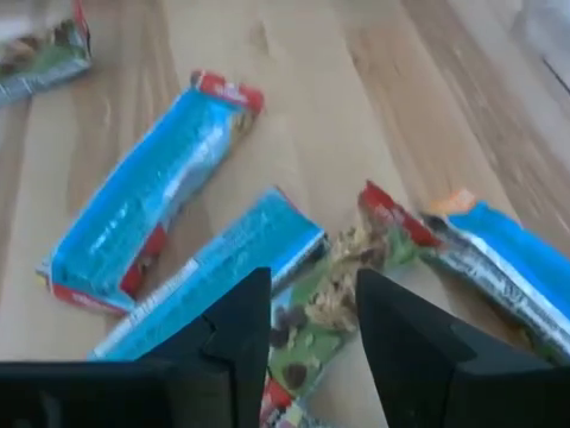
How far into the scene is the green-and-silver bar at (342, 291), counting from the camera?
about 0.135 metres
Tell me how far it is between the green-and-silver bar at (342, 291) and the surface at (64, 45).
about 0.198 metres
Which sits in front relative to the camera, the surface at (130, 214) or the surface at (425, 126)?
the surface at (130, 214)
